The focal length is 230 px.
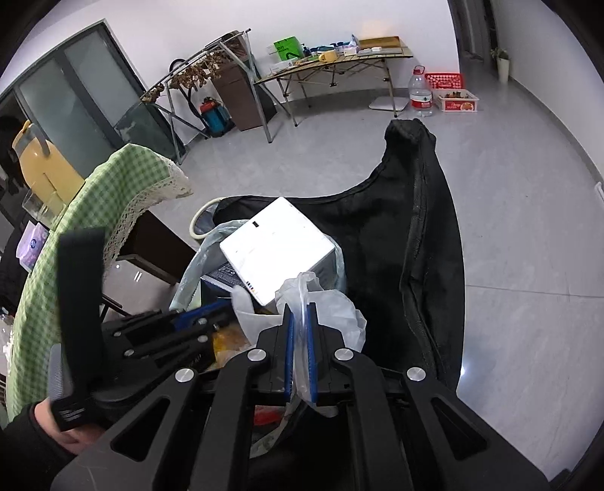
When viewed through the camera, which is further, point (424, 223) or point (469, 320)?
point (469, 320)

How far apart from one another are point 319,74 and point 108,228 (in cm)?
196.2

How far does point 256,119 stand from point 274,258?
220.8 centimetres

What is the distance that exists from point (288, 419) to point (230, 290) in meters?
0.155

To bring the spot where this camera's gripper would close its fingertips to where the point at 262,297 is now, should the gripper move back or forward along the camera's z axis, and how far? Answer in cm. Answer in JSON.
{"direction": "forward", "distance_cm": 3.9}

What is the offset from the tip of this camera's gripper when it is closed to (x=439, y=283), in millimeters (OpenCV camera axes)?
(104, -12, 22)

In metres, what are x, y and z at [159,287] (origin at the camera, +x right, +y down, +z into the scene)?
(-0.839, 0.217, 1.193)

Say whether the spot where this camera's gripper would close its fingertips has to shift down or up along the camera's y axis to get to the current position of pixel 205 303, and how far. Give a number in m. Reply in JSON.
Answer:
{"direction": "down", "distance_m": 0.032}

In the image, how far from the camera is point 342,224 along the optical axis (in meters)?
0.374

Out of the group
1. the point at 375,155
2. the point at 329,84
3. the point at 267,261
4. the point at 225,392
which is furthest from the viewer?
the point at 329,84

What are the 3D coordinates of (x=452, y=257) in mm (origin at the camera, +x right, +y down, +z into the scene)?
(121, 5, 157)

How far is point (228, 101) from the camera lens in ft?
5.937

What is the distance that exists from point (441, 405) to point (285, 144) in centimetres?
174.6

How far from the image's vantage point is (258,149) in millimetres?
1705

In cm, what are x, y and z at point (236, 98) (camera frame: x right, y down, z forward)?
(-59.2, -140.9, 175.9)

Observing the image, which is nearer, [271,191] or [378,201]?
[378,201]

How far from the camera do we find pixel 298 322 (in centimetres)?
11.8

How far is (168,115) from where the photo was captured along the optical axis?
211.4 cm

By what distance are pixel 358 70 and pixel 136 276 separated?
7.515ft

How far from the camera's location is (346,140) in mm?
1361

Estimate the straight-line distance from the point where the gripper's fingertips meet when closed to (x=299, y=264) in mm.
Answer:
54

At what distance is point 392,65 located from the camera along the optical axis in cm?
127.5

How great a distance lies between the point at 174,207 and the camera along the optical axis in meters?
1.683

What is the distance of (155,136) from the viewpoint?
2.086 meters

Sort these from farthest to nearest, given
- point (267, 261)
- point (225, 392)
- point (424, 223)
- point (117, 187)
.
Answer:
point (117, 187) → point (267, 261) → point (424, 223) → point (225, 392)

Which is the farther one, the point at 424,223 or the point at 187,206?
the point at 187,206

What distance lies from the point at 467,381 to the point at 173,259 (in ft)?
2.795
